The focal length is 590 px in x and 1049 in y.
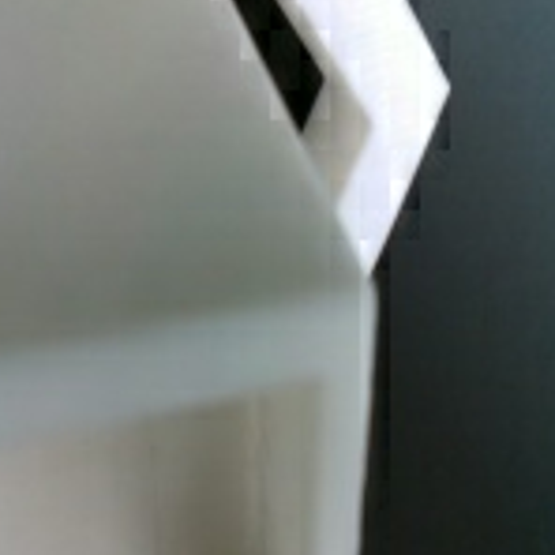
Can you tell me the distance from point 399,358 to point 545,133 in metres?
0.077

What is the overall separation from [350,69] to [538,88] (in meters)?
0.109

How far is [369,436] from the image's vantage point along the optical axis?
246 mm

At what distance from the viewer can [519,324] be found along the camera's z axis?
0.267m

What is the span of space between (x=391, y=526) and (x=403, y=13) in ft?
0.471

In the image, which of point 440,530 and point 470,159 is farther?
point 440,530

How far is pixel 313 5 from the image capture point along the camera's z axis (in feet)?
0.508

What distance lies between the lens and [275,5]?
7.21 inches

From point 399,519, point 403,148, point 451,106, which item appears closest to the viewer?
point 403,148

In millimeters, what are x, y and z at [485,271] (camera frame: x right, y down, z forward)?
(85, -1, 250)

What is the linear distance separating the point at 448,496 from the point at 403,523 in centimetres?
2.4

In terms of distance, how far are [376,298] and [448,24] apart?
0.060m

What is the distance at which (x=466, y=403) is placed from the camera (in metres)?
0.265

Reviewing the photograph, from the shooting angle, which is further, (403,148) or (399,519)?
(399,519)

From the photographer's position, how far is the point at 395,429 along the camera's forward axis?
0.251 m

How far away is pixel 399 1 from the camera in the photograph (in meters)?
0.166

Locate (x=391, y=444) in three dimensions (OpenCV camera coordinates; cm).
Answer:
(4.8, 4.0, 25.3)

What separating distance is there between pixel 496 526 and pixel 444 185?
120 millimetres

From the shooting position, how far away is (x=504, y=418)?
279 mm

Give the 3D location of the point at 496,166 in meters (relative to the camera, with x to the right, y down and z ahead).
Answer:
(0.085, -0.024, 0.238)

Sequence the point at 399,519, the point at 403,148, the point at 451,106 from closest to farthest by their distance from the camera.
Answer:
the point at 403,148, the point at 451,106, the point at 399,519

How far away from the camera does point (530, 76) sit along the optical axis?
23.4 cm

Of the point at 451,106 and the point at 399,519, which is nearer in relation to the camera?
the point at 451,106
